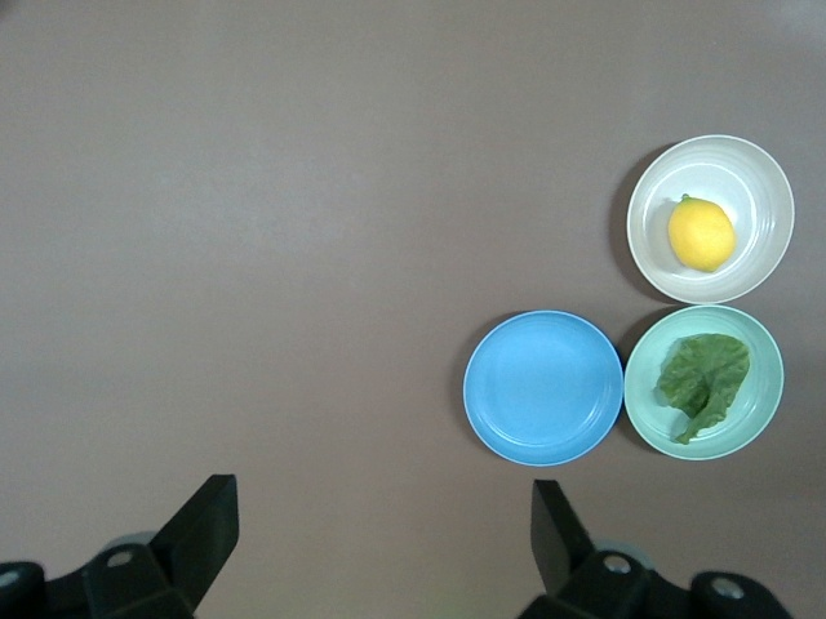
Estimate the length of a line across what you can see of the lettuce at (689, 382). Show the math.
True size ≈ 9.2 cm
Edge pixels: (662, 368), (731, 403)
Size in pixels = √((731 − 662)² + (403 − 368)²) = 77 px
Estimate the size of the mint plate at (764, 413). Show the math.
True size ≈ 19.7 cm
Edge pixels: (625, 382), (784, 382)
Size in pixels = 784 − 625 = 159 px
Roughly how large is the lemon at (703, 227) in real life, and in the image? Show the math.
True size ≈ 7.5 cm
Edge pixels: (692, 267), (711, 203)
Size in pixels = √((711 − 692)² + (267 − 203)²) = 67 px
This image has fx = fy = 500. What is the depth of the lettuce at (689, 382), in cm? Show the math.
Distance = focal length × true size / size in pixels = 500 × 9.2 / 77 = 59.7 cm
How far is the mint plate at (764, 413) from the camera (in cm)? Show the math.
Distance = focal length × true size / size in pixels = 500 × 19.7 / 159 = 61.9 cm
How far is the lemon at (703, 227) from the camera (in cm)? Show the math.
Distance = focal length × true size / size in pixels = 500 × 7.5 / 67 = 56.0 cm
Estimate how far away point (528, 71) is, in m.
0.588
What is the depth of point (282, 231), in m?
0.615
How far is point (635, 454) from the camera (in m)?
0.648
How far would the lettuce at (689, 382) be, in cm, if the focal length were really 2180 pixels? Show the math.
Distance = focal length × true size / size in pixels = 2180 × 9.2 / 77 = 260.5 cm
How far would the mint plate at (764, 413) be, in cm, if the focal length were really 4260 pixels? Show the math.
Distance = focal length × true size / size in pixels = 4260 × 19.7 / 159 = 527.8 cm
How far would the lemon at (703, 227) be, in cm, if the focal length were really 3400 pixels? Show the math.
Distance = focal length × true size / size in pixels = 3400 × 7.5 / 67 = 380.6 cm
